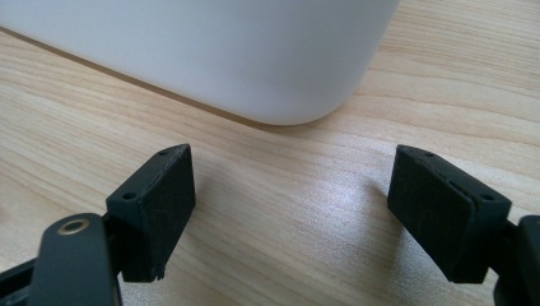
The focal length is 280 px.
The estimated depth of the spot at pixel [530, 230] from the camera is 5.4 cm.
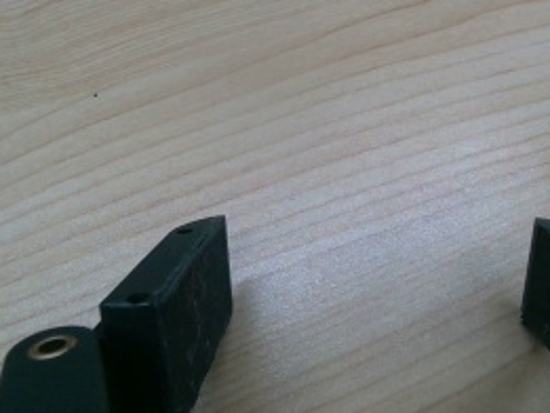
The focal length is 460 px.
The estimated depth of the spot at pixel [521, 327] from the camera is 9.6 cm.
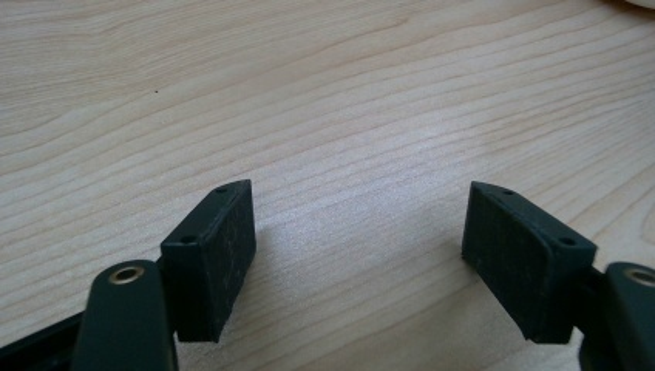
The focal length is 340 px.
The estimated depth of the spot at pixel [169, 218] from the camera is 11.1 cm.
